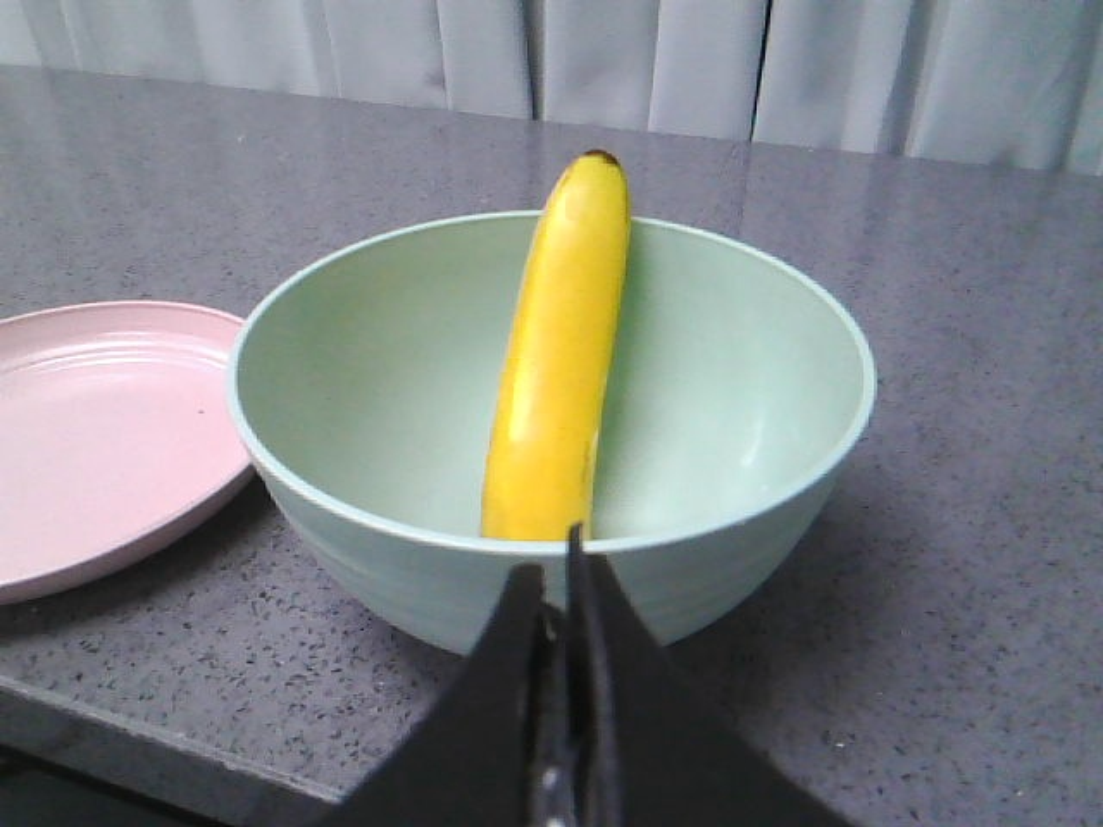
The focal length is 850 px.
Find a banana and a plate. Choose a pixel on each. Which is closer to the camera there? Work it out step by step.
Banana: pixel (538, 483), depth ≈ 28.4 cm
Plate: pixel (121, 448), depth ≈ 37.9 cm
Compare the depths: 28.4 < 37.9
Closer: banana
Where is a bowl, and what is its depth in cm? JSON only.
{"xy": [366, 369], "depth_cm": 33.4}
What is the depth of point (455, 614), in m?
0.222
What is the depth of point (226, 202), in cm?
62.4
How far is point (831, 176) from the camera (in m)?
0.669
